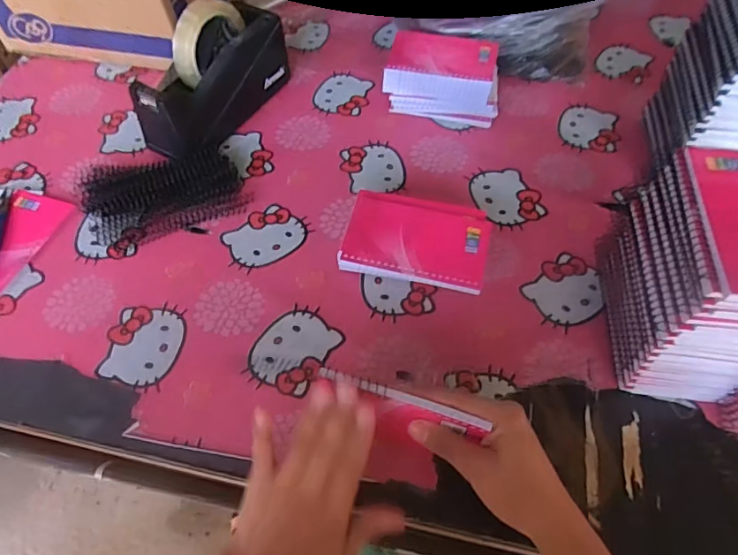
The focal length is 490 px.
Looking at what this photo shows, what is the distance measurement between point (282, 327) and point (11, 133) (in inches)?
18.81

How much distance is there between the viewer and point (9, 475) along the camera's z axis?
122.3 centimetres

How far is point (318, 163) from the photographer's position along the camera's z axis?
59.9cm

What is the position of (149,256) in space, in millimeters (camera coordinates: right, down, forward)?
(-234, -22, 526)

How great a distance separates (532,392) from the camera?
17.42 inches

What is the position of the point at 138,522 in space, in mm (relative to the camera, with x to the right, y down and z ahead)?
(-564, 598, 1206)

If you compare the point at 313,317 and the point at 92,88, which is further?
the point at 92,88

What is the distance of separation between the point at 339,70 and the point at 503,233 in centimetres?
34.9

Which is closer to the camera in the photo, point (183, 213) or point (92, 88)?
point (183, 213)

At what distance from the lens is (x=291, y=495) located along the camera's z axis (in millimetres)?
353

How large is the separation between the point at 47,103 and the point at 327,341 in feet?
1.759

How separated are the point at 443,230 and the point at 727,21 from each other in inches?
12.39

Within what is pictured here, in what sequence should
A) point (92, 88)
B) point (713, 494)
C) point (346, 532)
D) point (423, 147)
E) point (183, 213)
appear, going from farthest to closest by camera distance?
point (92, 88) > point (423, 147) > point (183, 213) > point (713, 494) > point (346, 532)

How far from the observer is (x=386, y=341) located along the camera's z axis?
47.0 cm

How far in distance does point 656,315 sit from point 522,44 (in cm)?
42.3

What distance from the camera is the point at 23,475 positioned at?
4.027 feet

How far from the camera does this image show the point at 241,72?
1.943 ft

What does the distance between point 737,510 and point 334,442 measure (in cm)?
32.6

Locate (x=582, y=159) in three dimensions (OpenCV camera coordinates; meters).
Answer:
(0.259, -0.143, 0.599)

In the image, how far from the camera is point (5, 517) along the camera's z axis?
1190mm

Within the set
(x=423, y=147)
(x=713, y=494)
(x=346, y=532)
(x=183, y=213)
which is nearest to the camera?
(x=346, y=532)

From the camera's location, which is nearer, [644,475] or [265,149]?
[644,475]

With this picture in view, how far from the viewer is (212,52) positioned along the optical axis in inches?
22.57
